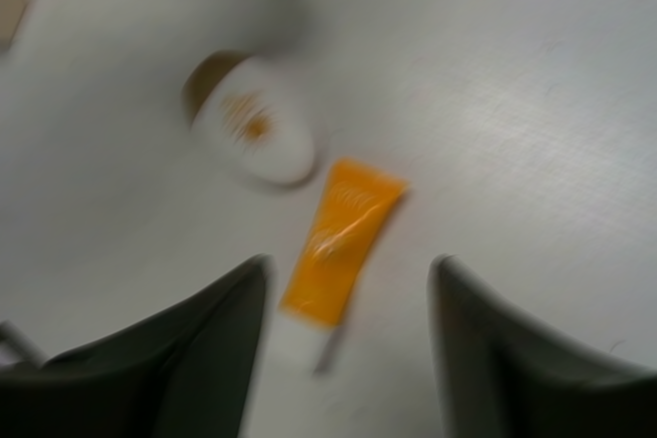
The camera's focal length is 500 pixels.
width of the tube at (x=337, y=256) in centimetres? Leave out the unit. 3.5
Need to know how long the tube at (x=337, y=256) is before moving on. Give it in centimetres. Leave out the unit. 11.4
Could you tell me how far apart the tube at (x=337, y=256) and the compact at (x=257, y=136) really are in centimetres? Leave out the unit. 8.7
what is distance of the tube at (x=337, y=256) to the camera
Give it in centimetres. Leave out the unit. 26.7
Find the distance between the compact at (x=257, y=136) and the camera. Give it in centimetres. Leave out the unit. 29.0
